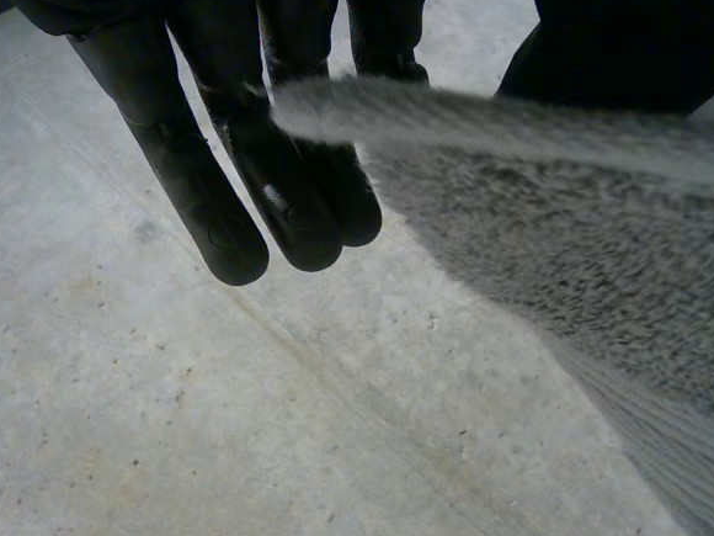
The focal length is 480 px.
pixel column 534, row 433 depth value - 70 centimetres
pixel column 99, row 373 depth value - 74 centimetres
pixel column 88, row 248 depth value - 85 centimetres
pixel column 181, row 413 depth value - 72 centimetres
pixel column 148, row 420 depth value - 71 centimetres
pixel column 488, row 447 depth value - 69 centimetres
